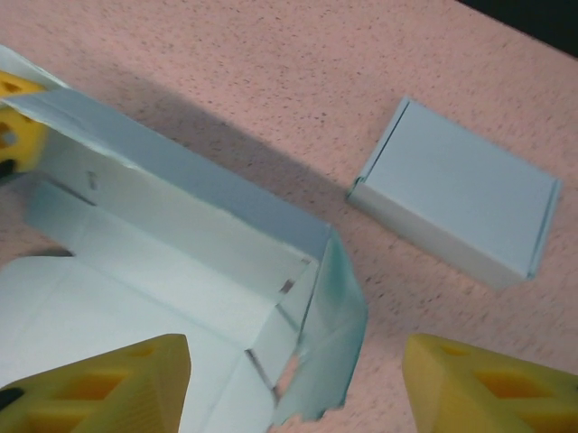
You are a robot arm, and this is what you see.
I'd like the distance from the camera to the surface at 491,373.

approximately 7.0 centimetres

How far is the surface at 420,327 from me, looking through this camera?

approximately 28.1 centimetres

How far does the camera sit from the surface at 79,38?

approximately 34.5 centimetres

